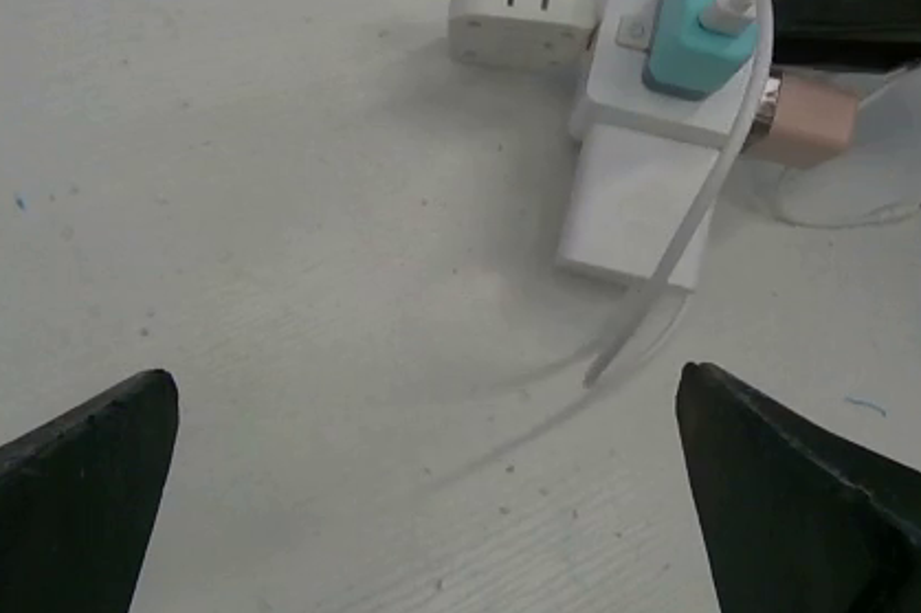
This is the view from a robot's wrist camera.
### In a frame centered on the white plug near (517, 23) with image x pointing right, is the x coordinate of the teal plug near (693, 60) positive or negative?
positive

### When the teal plug near (693, 60) is pulled away from the white plug near (517, 23), which side of the teal plug near (693, 60) goes first, left or right?
right

